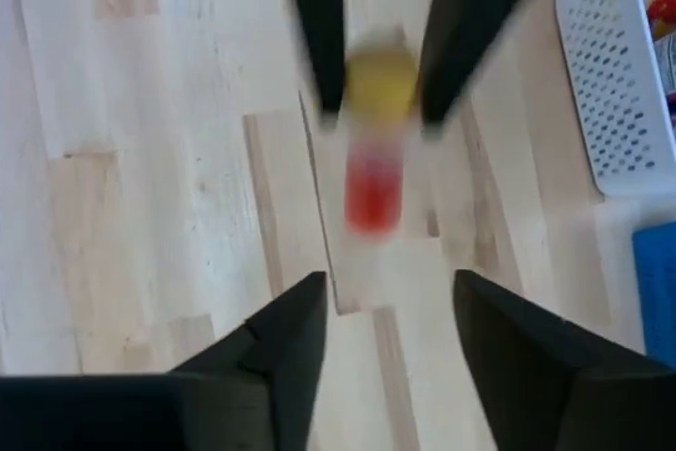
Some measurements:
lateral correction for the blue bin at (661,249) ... right
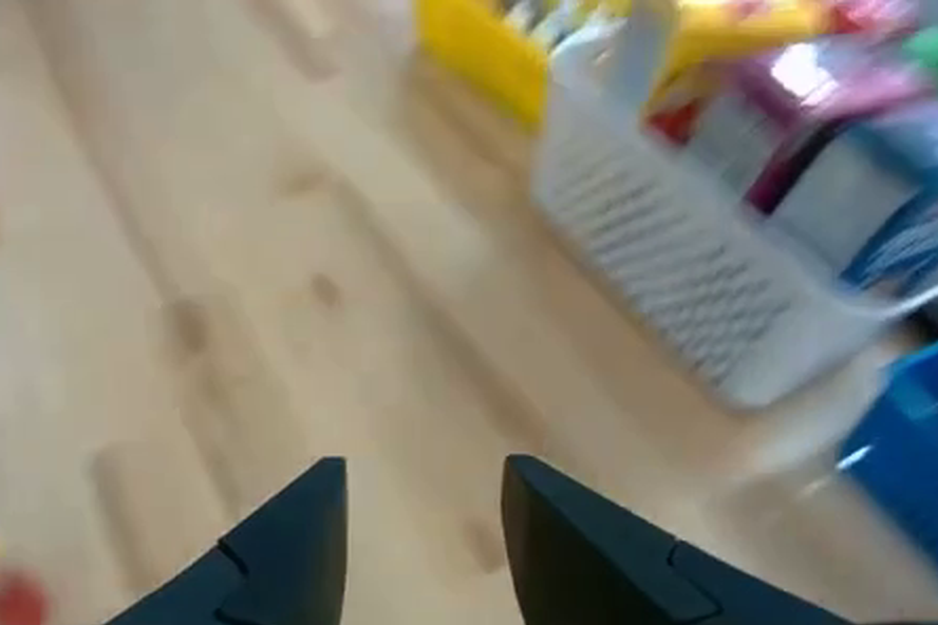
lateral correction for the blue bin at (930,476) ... right
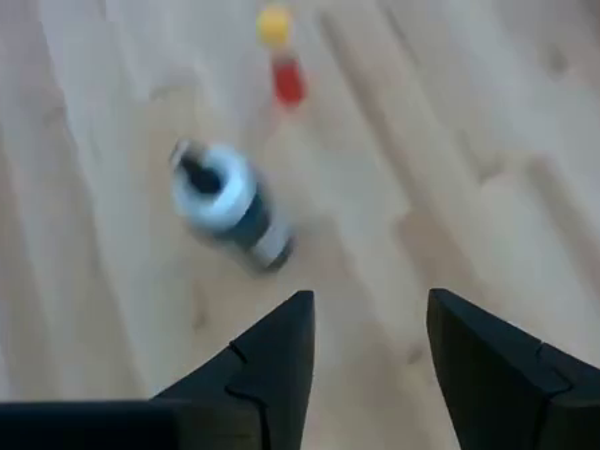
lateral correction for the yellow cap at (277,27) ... left
